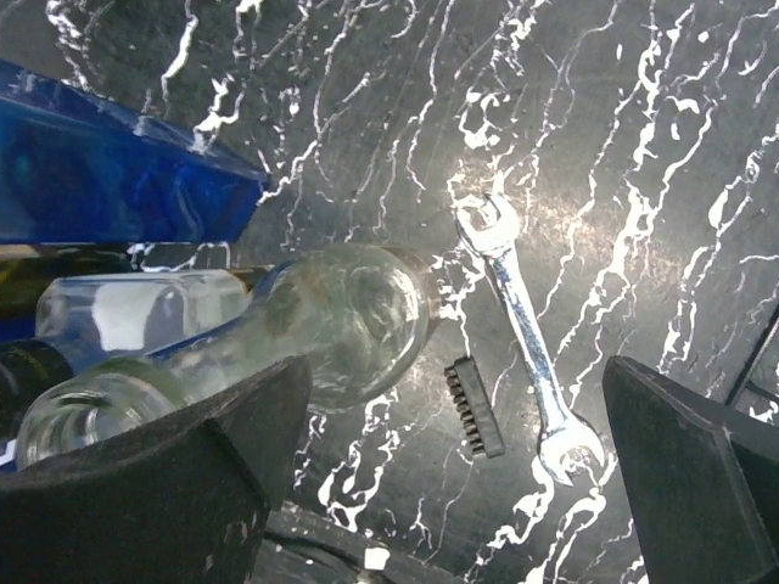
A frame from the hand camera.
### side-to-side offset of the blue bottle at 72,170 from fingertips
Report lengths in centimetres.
It comes to 15.5 centimetres left.

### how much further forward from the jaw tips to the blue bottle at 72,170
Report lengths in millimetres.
Still 102 millimetres.

